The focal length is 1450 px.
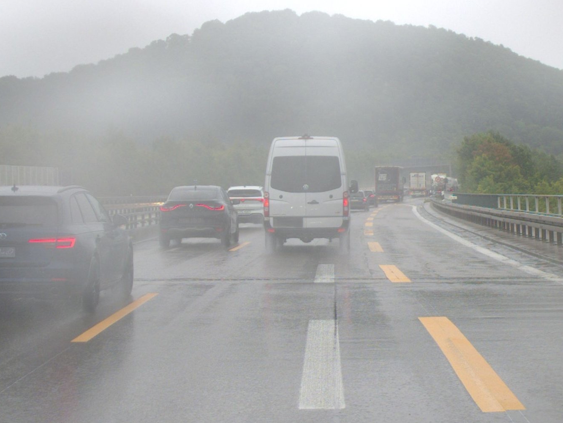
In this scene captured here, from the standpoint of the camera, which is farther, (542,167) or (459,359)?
(542,167)

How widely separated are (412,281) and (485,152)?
228cm

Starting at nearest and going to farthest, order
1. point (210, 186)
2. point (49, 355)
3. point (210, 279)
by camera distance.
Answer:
point (49, 355) → point (210, 186) → point (210, 279)

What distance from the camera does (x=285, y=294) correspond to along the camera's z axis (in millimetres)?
32163

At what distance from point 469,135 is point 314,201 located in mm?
10603

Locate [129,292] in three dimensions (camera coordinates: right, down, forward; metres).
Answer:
(-1.78, 0.95, 17.00)

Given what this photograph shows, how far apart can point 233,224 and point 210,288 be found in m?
1.67

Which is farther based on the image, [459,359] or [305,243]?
[305,243]

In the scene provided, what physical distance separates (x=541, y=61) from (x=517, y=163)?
5.09ft

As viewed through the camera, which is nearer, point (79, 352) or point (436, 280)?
point (79, 352)

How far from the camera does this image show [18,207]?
14843 mm

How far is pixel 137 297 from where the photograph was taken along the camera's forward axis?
55.6ft

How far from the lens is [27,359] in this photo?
12.1m

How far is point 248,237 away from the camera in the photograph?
3200 centimetres

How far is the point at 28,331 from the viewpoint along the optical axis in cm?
1475

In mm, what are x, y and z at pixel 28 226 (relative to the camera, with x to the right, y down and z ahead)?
(-2574, 156, 14838)

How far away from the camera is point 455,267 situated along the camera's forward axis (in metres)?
21.9

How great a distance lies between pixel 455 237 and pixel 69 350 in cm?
862

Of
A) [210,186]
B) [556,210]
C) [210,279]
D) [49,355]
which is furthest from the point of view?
[210,279]

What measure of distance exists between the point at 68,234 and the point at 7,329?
1.13 metres

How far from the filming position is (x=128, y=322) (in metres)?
15.5

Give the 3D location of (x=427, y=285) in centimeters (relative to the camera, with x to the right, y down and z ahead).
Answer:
(222, 111, 2197)

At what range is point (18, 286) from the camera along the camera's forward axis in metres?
14.8
